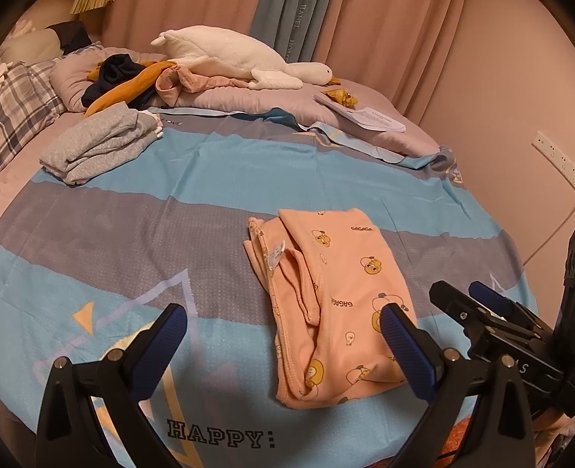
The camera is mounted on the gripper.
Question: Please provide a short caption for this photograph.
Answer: A gripper approaching a peach garment on a bed

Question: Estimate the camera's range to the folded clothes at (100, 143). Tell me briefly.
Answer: Around 303 mm.

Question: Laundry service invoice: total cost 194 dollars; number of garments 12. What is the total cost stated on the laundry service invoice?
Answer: The total cost stated on the invoice is 194 dollars.

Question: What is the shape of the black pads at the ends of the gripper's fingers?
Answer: Rounded oval.

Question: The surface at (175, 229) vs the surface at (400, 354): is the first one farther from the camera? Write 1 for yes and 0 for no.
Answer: 1

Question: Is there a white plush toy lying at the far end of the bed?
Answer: Yes, there is.

